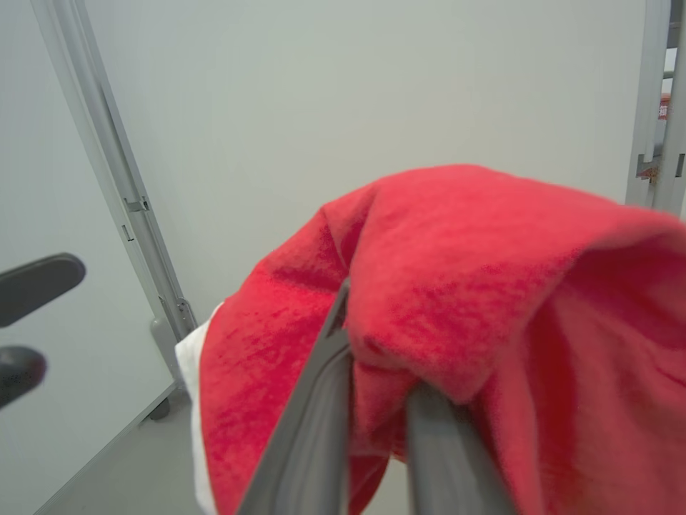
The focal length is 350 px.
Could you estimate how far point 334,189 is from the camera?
635 mm

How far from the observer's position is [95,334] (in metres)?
0.65

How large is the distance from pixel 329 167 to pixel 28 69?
50.0 cm

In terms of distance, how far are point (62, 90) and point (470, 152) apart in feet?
2.27

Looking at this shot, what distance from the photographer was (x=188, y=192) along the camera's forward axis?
742 mm

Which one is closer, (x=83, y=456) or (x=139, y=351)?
(x=83, y=456)

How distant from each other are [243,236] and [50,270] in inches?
25.15

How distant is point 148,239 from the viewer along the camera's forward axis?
2.570 feet

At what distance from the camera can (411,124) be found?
0.55 meters

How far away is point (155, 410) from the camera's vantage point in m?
0.82

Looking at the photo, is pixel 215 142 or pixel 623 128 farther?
pixel 215 142

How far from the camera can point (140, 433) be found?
79.8cm

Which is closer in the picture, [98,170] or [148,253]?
[98,170]

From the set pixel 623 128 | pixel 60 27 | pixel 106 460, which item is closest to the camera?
pixel 623 128

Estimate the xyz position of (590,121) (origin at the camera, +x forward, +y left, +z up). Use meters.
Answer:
(0.469, -0.354, 0.194)

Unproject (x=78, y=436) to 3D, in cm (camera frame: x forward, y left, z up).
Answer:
(62.1, 45.9, -31.2)

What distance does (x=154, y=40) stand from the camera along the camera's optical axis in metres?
0.63

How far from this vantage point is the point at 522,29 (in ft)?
1.49

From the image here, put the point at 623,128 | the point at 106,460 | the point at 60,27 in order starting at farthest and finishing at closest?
the point at 106,460
the point at 60,27
the point at 623,128

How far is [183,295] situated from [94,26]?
1.870ft

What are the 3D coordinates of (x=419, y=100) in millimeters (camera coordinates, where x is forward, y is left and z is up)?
(533, -120, 243)

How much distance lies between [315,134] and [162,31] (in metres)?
0.33

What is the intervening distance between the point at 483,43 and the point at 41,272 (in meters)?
0.56
